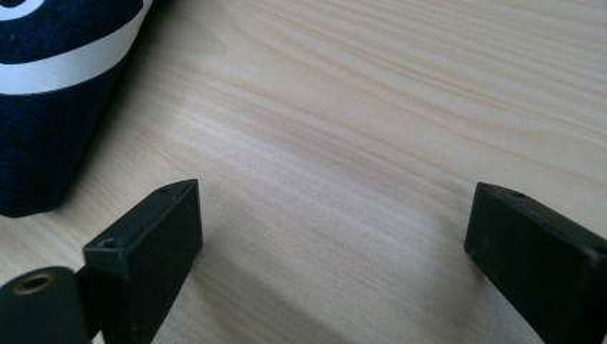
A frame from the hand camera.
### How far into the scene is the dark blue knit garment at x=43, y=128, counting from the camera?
0.101 m.

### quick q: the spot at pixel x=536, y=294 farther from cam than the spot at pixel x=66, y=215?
Nope.

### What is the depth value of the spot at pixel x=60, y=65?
0.104 m.

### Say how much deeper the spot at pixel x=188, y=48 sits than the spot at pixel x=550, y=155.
0.027 m.

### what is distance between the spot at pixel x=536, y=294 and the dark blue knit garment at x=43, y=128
0.145 m.

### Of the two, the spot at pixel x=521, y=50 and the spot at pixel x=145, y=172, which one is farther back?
The spot at pixel x=521, y=50.

